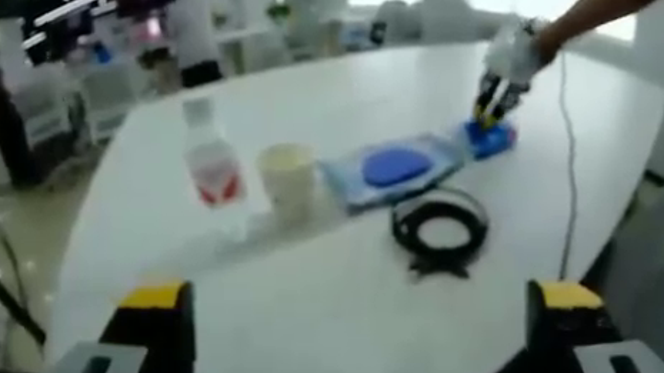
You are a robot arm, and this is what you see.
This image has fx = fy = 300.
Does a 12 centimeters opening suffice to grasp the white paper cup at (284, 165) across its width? Yep
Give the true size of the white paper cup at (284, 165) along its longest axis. About 9.9 centimeters.
